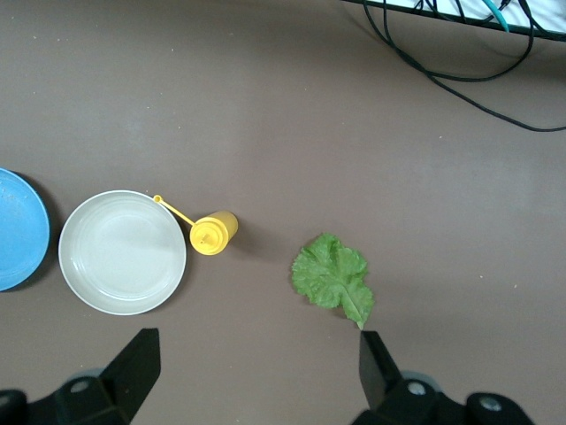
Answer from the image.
What would you say the width of the leaf is in centimeters? Leave out the unit.

14.2

What's the camera depth reading for the blue plate in centimeters? Leave out the unit.

54.0

How far away from the viewer does the leaf sit in centimeters? Leave out the unit.

56.6

